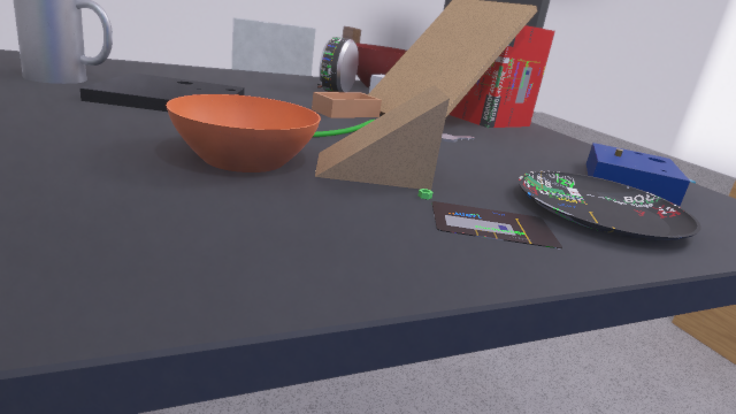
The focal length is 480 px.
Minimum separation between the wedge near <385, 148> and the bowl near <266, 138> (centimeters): 2.0
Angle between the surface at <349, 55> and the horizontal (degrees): 88
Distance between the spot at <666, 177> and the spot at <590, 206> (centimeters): 10.5
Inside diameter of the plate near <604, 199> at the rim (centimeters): 13.6
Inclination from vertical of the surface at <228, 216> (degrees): 90
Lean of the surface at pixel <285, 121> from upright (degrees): 30
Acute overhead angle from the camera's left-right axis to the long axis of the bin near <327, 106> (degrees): 38
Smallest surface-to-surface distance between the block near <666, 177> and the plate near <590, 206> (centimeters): 1.1
